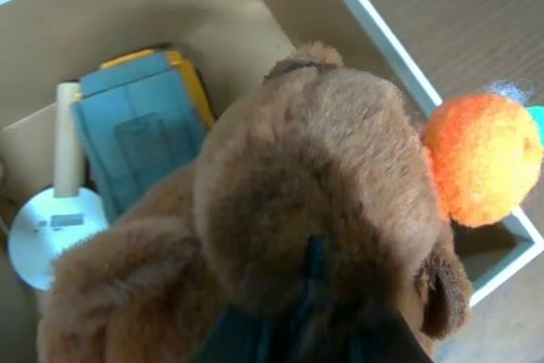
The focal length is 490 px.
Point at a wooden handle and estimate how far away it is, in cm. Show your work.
Location: (68, 153)
Endpoints: (68, 83), (68, 195)
Apparent size = 195 - 83 = 112 px
Physical size ≈ 5.5 cm
Distance from the camera = focal length · physical size / apparent size = 490 · 5.5 / 112 = 24.1 cm
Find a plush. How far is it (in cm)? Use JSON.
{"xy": [307, 173], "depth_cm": 8.1}
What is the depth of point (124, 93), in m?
0.197
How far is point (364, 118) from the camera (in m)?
0.086
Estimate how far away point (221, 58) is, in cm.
28.3
